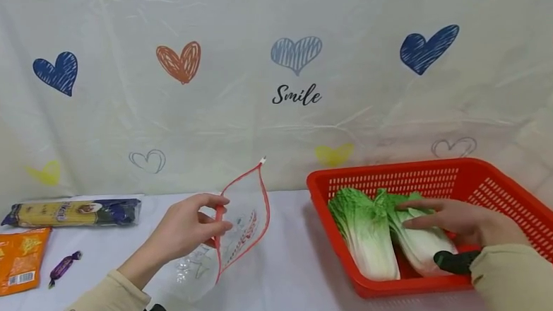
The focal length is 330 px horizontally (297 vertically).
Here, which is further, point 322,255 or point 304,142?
point 304,142

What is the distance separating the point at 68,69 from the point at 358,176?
1.805 ft

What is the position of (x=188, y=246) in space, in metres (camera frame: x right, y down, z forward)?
(-0.111, 0.128, 0.405)

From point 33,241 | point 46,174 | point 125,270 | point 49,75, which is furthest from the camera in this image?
point 46,174

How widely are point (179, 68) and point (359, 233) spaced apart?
42.7cm

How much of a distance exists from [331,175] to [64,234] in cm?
54.6

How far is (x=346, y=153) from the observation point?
2.364 ft

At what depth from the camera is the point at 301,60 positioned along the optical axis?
572 mm

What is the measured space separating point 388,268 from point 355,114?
0.299m

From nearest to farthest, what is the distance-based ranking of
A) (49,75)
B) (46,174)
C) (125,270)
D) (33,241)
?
1. (125,270)
2. (49,75)
3. (33,241)
4. (46,174)

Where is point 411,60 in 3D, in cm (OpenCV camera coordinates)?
(21.5, -17.3, 59.5)

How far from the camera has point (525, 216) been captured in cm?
62.5

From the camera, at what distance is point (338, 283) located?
0.580 meters

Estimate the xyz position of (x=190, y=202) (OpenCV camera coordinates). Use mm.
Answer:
(-115, 70, 431)

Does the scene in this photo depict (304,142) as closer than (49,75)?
No

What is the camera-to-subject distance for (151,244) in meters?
0.388

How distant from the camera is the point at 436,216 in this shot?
0.561 meters

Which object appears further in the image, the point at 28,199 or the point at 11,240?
the point at 28,199

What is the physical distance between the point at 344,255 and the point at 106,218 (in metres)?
0.455

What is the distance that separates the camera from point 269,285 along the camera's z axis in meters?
0.571

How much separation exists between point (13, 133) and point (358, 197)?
2.129ft

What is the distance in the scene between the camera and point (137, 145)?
0.652 metres

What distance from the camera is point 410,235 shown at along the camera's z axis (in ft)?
1.914
